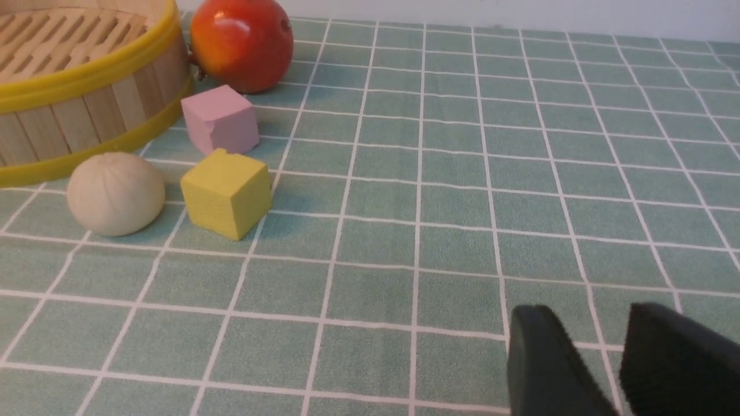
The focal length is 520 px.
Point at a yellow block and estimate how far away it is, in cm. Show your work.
Location: (224, 185)
Edges: (183, 176), (269, 209)
Size in pixels = √((269 - 183)² + (209 - 176)²) = 92 px
Real size ≈ 5.3 cm
Depth = focal length · real size / size in pixels = 520 · 5.3 / 92 = 30.0 cm
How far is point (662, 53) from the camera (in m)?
0.516
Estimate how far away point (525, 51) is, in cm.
50.7
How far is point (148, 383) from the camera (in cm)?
24.2
